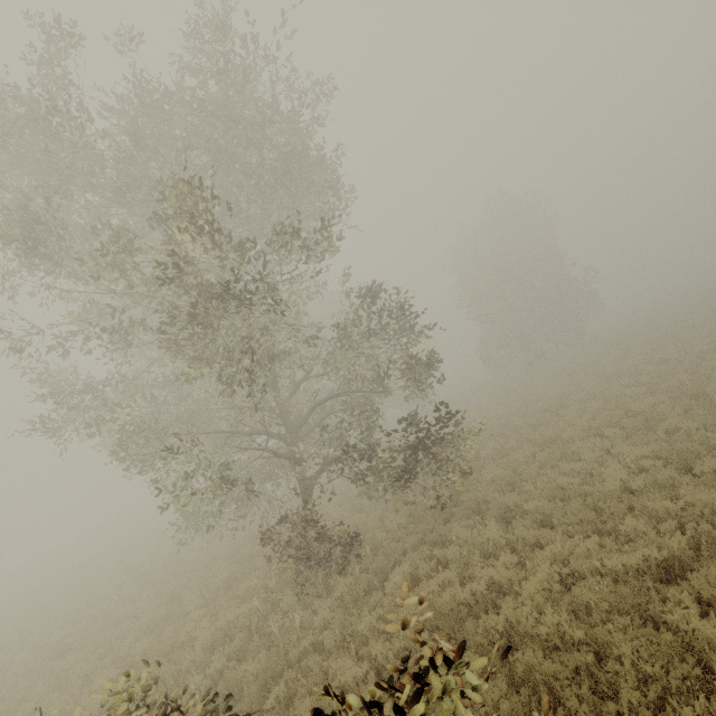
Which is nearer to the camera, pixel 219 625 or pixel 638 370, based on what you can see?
pixel 219 625

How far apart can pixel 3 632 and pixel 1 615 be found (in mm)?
6425

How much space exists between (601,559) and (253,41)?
1646 cm

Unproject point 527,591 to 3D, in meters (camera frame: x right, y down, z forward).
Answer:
(3.05, 4.20, 6.44)

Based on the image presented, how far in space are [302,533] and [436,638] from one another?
22.7 feet

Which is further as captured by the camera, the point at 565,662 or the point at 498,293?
the point at 498,293

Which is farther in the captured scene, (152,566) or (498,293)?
(498,293)

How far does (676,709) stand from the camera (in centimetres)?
411

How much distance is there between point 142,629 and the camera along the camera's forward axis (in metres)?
11.4

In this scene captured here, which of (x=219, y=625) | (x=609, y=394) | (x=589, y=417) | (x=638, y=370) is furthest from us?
(x=638, y=370)

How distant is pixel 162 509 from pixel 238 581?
211 inches

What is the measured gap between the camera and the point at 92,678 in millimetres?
10266

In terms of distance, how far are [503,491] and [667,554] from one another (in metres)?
5.57

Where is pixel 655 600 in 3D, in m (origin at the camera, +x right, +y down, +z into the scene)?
(4.45, 3.63, 5.37)

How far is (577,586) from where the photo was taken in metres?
6.40

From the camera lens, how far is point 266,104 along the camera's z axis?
11.6 meters

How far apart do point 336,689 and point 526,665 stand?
3348mm

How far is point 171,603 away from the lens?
525 inches

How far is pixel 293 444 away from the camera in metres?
13.1

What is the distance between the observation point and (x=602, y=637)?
5.27 metres

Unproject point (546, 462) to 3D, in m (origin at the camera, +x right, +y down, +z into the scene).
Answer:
(6.63, 3.68, 12.59)

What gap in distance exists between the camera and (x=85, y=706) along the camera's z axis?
894cm

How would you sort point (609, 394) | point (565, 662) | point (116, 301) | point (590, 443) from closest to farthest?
1. point (565, 662)
2. point (116, 301)
3. point (590, 443)
4. point (609, 394)
